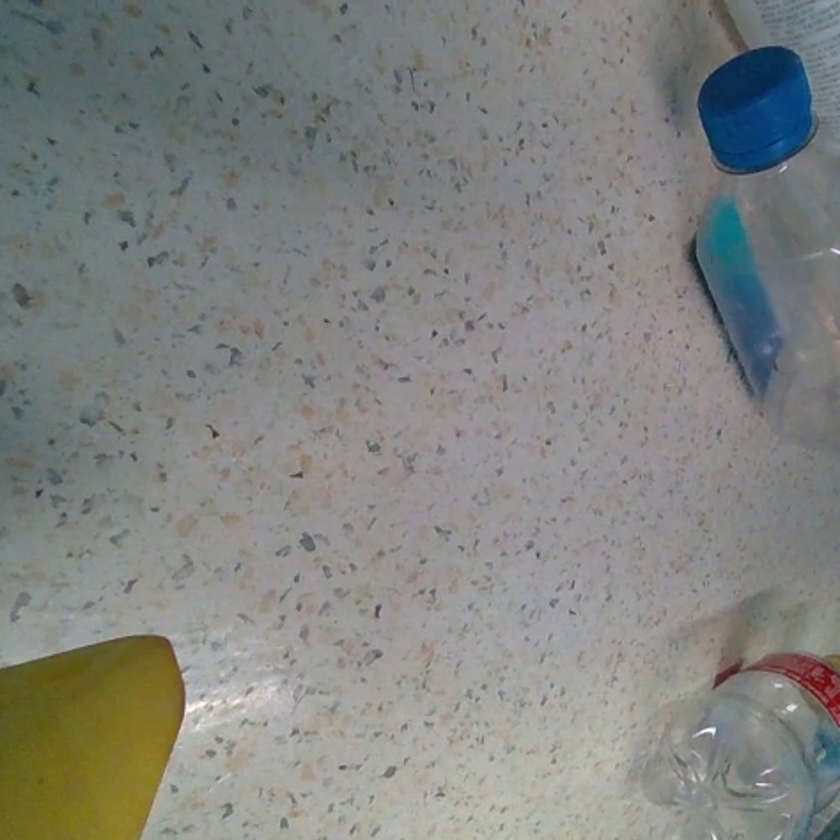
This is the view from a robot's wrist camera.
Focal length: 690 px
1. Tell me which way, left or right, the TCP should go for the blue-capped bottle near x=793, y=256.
Right
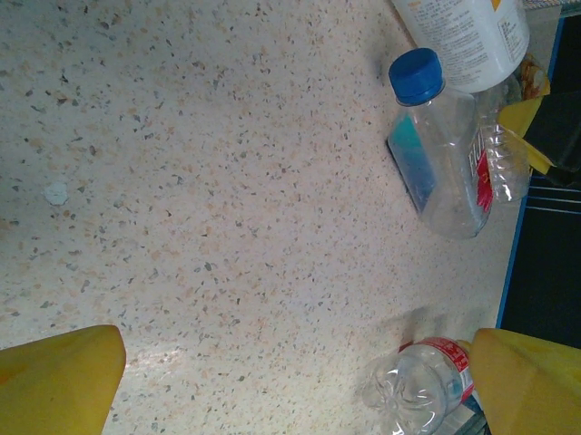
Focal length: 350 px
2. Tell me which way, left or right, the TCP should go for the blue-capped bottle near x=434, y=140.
Right
